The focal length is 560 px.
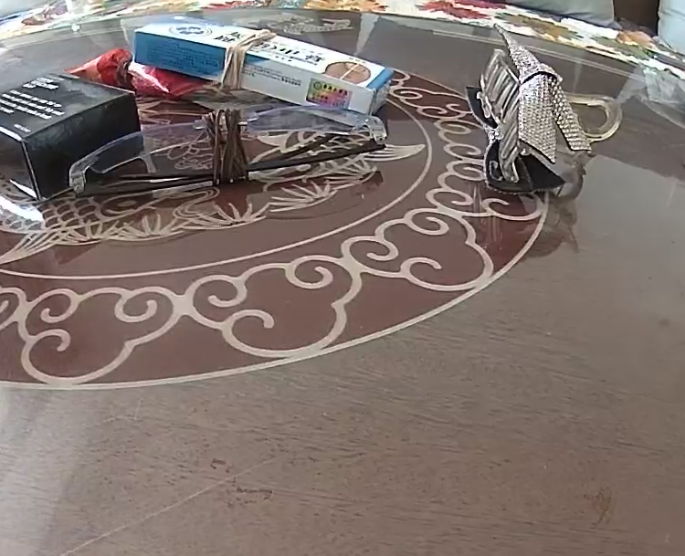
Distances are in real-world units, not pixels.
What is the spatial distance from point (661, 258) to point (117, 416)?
0.714 feet

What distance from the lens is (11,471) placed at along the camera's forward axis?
0.407 feet

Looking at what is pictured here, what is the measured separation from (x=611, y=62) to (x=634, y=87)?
80mm

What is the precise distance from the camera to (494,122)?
266 mm

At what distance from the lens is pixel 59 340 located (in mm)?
163

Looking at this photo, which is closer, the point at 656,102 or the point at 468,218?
the point at 468,218

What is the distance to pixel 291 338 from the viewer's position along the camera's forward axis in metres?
0.17

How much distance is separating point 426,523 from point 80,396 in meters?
0.10

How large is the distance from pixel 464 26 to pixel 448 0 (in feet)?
1.97

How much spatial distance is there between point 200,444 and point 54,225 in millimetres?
136

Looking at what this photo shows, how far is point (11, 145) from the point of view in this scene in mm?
217

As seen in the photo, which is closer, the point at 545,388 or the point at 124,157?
the point at 545,388

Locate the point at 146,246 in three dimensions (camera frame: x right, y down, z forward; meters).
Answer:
(-0.072, -0.014, 0.201)

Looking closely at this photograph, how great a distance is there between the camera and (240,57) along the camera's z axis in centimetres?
28.4

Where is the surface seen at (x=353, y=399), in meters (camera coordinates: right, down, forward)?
(0.003, 0.032, 0.147)

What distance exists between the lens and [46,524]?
11.3 centimetres

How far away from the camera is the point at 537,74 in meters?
0.23

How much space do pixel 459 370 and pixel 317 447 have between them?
49mm

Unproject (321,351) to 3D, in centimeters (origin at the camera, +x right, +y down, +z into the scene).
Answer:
(-0.6, 2.1, 16.1)

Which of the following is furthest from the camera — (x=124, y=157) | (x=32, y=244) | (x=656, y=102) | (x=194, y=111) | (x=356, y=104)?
(x=656, y=102)

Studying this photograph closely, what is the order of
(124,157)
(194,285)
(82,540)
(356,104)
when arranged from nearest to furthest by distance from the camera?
(82,540) < (194,285) < (124,157) < (356,104)

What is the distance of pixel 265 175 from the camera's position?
24.4cm

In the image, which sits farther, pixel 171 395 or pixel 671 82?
pixel 671 82
